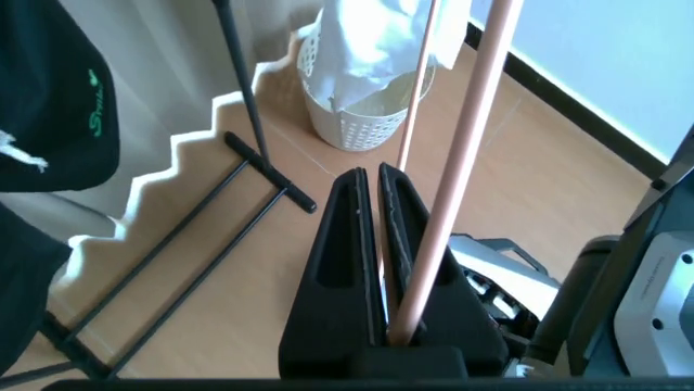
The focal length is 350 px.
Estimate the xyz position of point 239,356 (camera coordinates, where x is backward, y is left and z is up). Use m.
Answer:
(-1.034, 0.308, -0.472)

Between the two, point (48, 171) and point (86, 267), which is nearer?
point (48, 171)

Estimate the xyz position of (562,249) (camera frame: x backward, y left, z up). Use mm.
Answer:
(-1178, -737, -178)

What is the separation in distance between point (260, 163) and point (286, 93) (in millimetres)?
308

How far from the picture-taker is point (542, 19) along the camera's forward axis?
1155mm

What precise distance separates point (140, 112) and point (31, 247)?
0.60 meters

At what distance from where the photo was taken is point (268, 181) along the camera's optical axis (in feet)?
3.94

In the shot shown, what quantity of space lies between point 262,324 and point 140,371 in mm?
363

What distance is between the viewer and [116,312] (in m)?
1.04

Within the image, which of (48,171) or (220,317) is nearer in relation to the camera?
(48,171)

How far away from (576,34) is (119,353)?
170.1 cm

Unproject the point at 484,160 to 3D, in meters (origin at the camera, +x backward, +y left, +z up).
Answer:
(-1.278, -0.510, 0.132)

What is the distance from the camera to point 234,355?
1.03 metres

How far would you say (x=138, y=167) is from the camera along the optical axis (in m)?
1.07

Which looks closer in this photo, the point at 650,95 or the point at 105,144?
the point at 105,144

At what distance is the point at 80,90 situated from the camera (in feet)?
1.58

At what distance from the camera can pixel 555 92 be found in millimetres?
1303

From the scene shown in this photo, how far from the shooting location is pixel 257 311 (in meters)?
1.07

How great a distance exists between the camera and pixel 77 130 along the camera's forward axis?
480 millimetres

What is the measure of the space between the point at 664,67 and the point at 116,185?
1639mm

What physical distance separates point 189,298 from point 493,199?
1052mm
